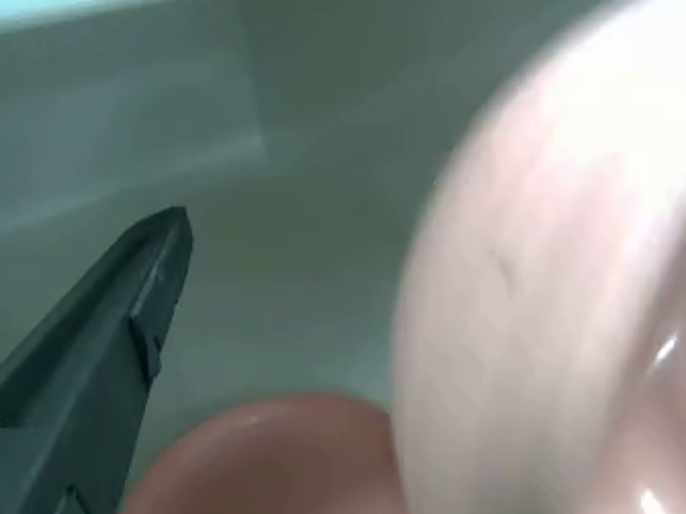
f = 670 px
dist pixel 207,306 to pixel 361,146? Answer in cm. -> It's about 19.2 centimetres.
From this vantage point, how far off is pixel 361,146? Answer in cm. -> Close to 58.0 centimetres.
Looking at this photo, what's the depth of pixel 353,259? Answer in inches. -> I'd estimate 21.2 inches.
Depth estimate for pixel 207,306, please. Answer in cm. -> About 50.0 centimetres from the camera.
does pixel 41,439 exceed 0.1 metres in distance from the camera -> nope
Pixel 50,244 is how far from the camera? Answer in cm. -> That's 54.3 centimetres.
